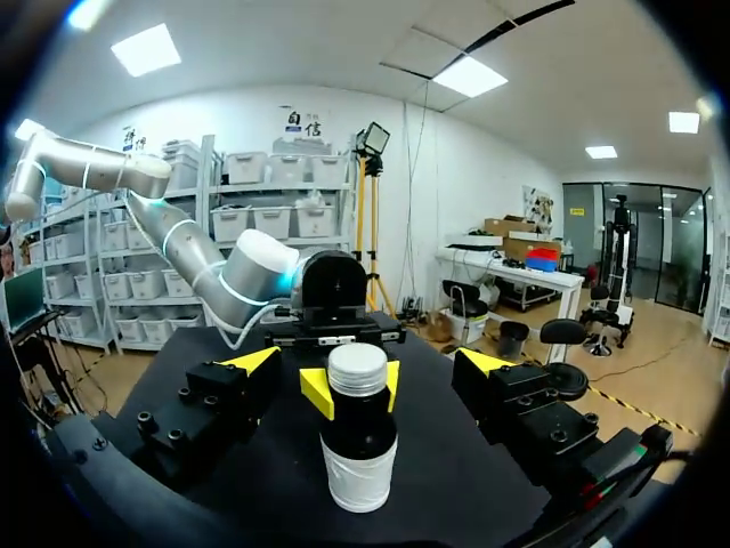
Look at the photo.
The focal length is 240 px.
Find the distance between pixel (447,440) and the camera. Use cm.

Approximately 26.3 cm.

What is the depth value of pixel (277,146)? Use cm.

Approximately 200.4 cm.

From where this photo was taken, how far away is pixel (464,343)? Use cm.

Approximately 185.5 cm.

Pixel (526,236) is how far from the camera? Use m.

Approximately 2.531 m.

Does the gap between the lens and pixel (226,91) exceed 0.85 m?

Yep.

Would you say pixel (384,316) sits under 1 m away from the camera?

Yep.

